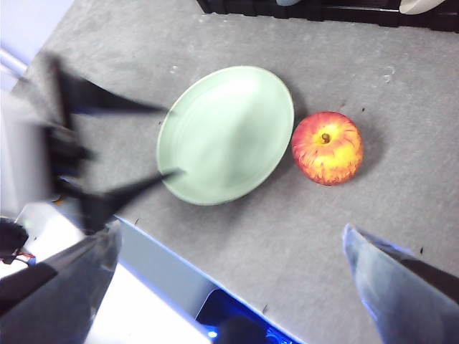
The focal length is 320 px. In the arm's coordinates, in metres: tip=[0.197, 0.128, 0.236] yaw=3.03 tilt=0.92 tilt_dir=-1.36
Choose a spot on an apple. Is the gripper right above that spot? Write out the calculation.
Apple: pixel (327, 145)
Going straight down, the gripper lands at: (320, 297)
Gap right in the picture ≈ 0.032 m
Gap up in the picture ≈ 0.128 m
Picture right, in the arm's axes = (cos(yaw), sin(yaw)) = (cos(3.03), sin(3.03)) = (-0.994, 0.111)
Picture up, in the arm's axes = (-sin(yaw), cos(yaw)) = (-0.111, -0.994)
Move = gap right × picture right + gap up × picture up = 0.032 × (-0.994, 0.111) + 0.128 × (-0.111, -0.994) = (-0.046, -0.124) m
Goal = tip + move = (0.197, 0.128) + (-0.046, -0.124) = (0.151, 0.004) m
Length of the move = √((-0.046)² + (-0.124)²) = 0.132 m
Lined up (within 0.02 m)? 0.132 ≥ 0.02, so no
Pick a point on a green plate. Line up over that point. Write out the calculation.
Green plate: pixel (225, 132)
Going straight down, the gripper lands at: (320, 297)
Gap right in the picture ≈ -0.105 m
Gap up in the picture ≈ 0.216 m
Picture right, in the arm's axes = (cos(yaw), sin(yaw)) = (cos(3.03), sin(3.03)) = (-0.994, 0.111)
Picture up, in the arm's axes = (-sin(yaw), cos(yaw)) = (-0.111, -0.994)
Move = gap right × picture right + gap up × picture up = -0.105 × (-0.994, 0.111) + 0.216 × (-0.111, -0.994) = (0.080, -0.226) m
Goal = tip + move = (0.197, 0.128) + (0.080, -0.226) = (0.277, -0.098) m
Length of the move = √(0.080² + (-0.226)²) = 0.240 m
Lined up to begin with (within 0.02 m)? 0.240 ≥ 0.02, so no
